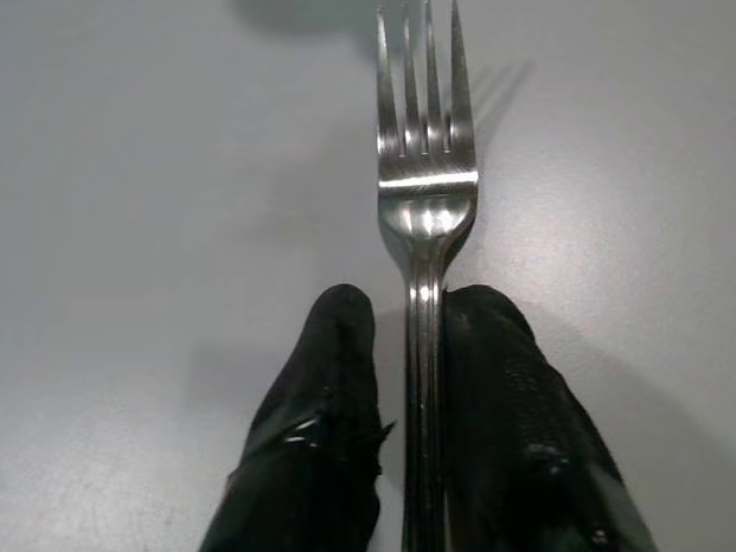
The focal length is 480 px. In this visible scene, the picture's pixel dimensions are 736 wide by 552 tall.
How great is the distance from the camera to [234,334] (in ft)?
0.36

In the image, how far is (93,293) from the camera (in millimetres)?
122

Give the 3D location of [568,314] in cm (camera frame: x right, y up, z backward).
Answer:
(4.2, -0.8, -9.9)

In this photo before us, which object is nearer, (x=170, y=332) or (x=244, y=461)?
(x=244, y=461)

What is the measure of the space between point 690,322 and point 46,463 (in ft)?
0.47

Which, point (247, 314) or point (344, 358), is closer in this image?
point (344, 358)

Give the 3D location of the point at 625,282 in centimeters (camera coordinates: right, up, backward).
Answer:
(5.4, -0.1, -10.0)

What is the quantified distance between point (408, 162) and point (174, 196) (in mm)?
63

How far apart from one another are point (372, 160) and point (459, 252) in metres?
0.03

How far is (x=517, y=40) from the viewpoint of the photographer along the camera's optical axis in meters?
0.12

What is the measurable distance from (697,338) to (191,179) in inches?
4.86

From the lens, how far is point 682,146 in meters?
0.11

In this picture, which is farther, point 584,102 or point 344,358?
point 584,102

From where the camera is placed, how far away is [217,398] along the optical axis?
0.11m

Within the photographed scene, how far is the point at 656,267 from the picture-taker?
0.10 metres

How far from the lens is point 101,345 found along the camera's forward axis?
11.7cm

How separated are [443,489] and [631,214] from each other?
2.79 inches

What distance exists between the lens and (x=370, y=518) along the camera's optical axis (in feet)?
0.23

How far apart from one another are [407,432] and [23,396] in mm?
95

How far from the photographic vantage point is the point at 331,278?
0.356 feet

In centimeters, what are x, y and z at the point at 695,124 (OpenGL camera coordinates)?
(7.4, 3.4, -10.8)
